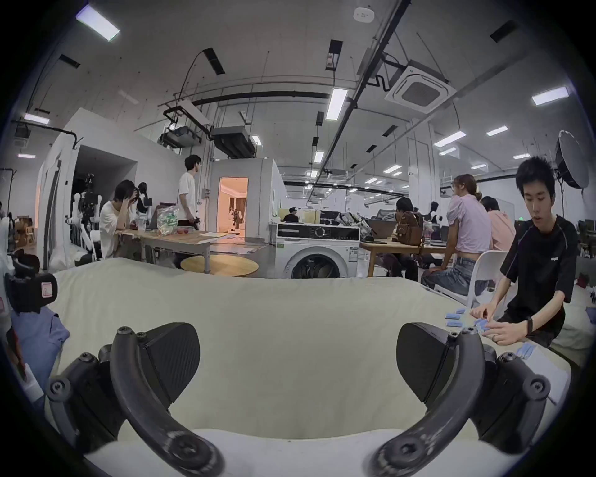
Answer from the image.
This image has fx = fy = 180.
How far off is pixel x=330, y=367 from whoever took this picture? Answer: 30 cm
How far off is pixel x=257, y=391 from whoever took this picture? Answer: 22 cm
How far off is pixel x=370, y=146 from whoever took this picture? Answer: 784 cm
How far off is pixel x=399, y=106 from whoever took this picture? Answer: 427 cm
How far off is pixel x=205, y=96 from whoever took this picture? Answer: 395 cm
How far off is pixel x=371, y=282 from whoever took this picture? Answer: 88 cm
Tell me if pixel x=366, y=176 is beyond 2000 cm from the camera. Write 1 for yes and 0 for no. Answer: 0
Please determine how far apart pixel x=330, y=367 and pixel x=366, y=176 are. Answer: 897 cm
